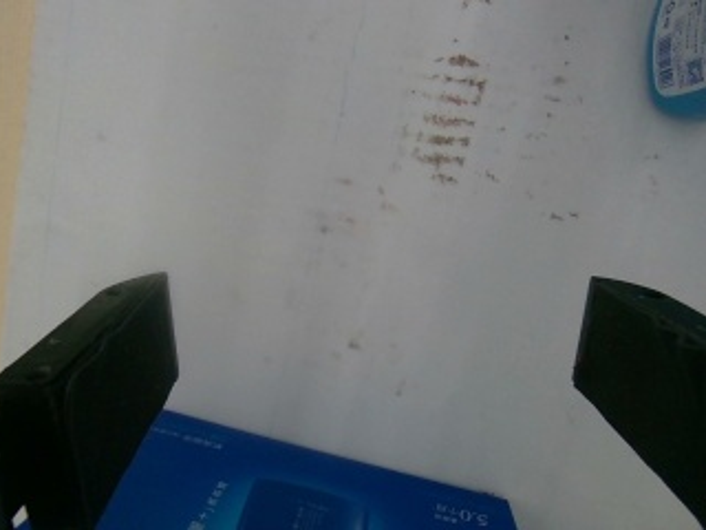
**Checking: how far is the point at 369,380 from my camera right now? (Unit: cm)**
It's about 31.1 cm away.

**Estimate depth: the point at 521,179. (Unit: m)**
Its depth is about 0.283 m.

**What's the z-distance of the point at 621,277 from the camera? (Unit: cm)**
Depth: 28.9 cm.

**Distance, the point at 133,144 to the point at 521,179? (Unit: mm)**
I get 239 mm.

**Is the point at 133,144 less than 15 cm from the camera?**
no

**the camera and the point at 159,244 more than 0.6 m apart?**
no

